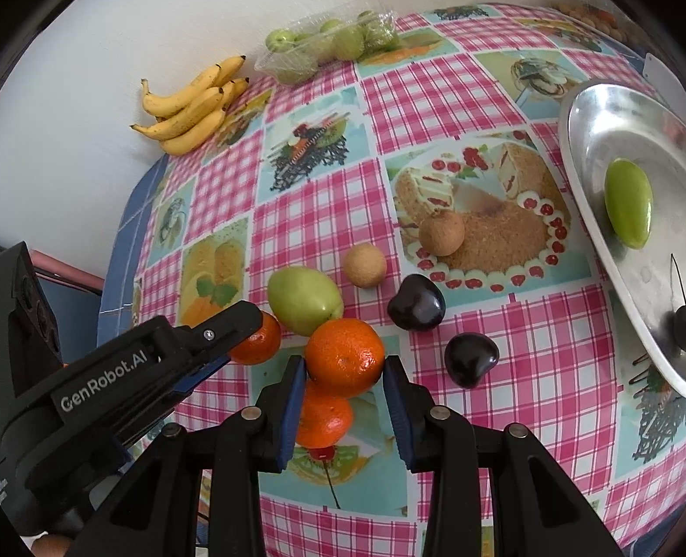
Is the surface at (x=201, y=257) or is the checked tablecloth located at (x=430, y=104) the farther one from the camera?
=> the surface at (x=201, y=257)
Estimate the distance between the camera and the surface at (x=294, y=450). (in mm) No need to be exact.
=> 151mm
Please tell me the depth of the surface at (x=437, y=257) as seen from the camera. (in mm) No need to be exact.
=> 149mm
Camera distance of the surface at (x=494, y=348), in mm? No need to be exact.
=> 107mm
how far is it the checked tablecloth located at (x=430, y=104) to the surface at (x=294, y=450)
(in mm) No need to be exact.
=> 286mm
